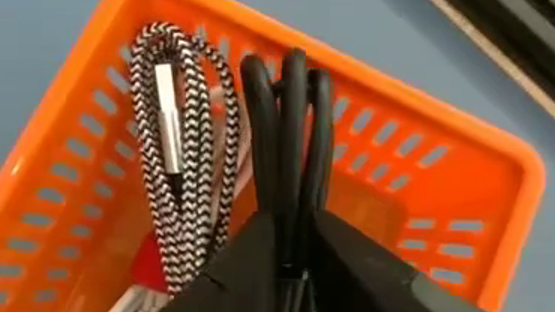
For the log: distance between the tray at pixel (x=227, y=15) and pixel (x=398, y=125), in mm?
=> It comes to 52 mm.
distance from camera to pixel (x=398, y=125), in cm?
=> 13.0 cm, roughly.
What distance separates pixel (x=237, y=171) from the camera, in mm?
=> About 122 mm from the camera.
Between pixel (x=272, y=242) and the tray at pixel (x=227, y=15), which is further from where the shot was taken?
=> The tray at pixel (x=227, y=15) is the farther one.
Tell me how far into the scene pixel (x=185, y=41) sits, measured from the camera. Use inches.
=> Pixel (x=185, y=41) sits about 4.6 in away.
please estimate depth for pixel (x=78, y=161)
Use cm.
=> Around 12.9 cm.
